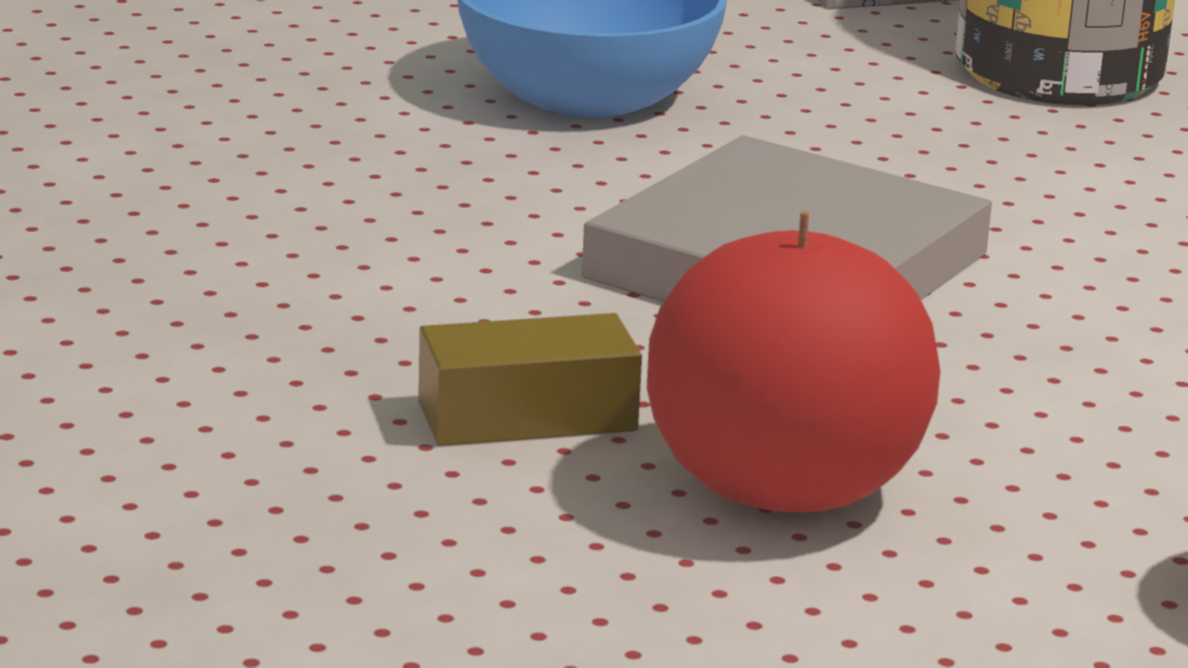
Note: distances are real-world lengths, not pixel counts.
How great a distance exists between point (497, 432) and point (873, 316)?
128 mm

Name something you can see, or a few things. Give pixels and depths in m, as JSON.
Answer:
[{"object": "box", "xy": [529, 378], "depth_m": 0.847}]

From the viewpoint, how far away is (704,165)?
3.302 ft

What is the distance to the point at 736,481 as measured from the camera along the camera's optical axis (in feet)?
2.61

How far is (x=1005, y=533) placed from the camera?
816mm

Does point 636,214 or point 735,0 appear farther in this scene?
point 735,0

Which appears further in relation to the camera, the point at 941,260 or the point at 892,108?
the point at 892,108

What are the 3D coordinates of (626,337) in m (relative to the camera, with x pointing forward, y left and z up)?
(0.862, -0.010, -0.001)

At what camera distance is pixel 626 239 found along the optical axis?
0.95 m

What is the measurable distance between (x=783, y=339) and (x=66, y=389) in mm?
232

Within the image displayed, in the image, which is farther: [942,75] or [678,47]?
[942,75]

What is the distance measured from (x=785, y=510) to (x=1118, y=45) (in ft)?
1.27

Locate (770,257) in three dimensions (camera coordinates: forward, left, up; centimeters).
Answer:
(79.6, -4.9, 2.1)

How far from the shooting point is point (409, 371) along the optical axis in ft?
2.94

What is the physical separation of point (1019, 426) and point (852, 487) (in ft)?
0.33

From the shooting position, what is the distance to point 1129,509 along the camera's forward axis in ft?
2.73

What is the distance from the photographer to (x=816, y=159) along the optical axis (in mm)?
1017

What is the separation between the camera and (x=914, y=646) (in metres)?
0.76
